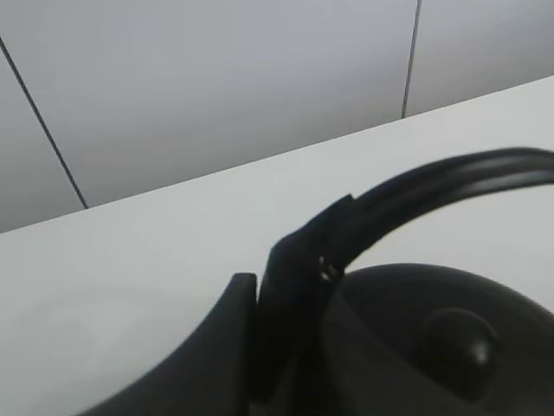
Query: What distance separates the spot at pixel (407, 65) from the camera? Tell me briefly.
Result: Close to 50.8 cm.
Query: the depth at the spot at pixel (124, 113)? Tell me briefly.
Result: Maybe 42.4 cm.
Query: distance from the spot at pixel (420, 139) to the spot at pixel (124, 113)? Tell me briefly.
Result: Around 29.5 cm, point to point.
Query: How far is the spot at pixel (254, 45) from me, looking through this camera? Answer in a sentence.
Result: It's about 42.9 cm away.
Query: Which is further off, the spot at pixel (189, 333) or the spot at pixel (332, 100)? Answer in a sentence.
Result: The spot at pixel (332, 100) is more distant.
